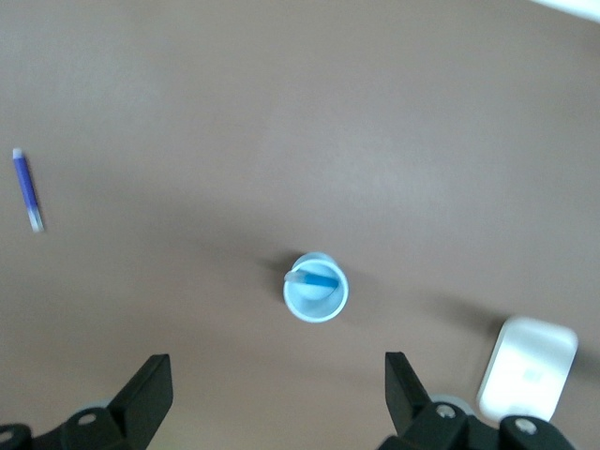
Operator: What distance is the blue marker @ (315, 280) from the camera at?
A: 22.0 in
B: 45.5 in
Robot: A
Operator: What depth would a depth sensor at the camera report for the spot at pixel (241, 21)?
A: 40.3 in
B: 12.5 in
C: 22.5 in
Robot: C
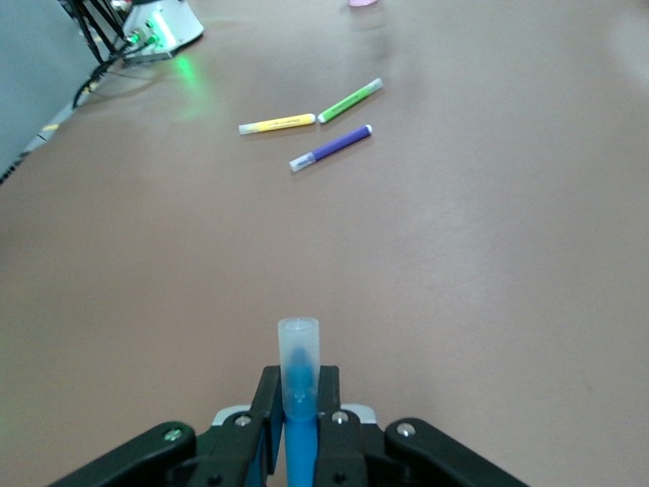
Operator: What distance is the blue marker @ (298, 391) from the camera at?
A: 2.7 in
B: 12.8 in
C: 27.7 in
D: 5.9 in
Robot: D
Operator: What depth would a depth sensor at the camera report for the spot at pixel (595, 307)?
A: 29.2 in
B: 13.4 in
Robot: B
